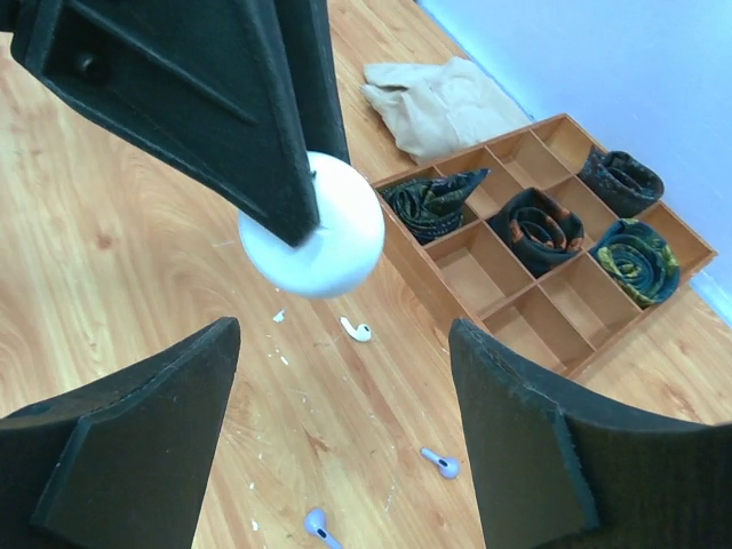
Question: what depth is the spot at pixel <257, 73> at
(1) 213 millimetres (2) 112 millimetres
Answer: (2)

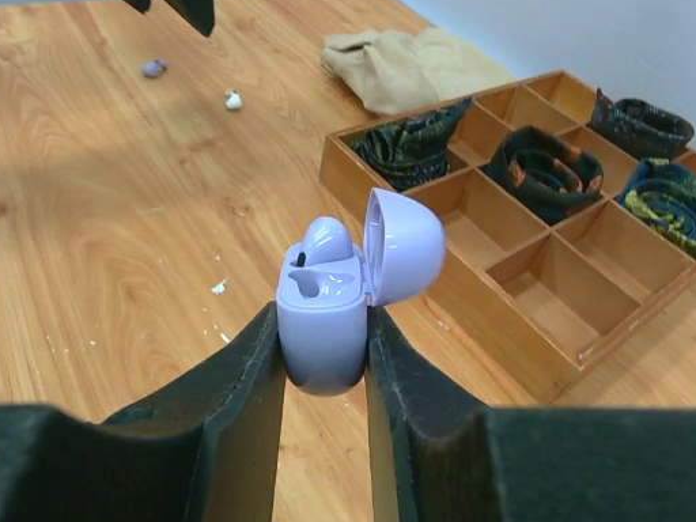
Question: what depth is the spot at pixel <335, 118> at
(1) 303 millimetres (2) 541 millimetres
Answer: (2)

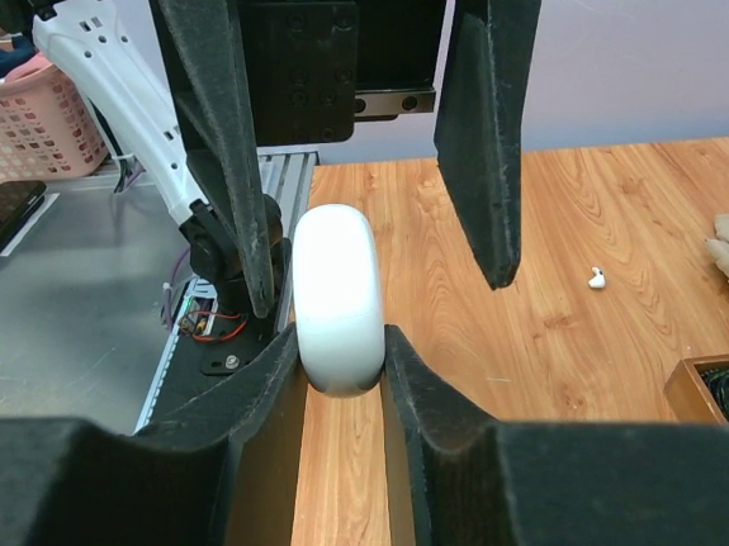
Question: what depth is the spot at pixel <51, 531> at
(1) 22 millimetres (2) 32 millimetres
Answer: (2)

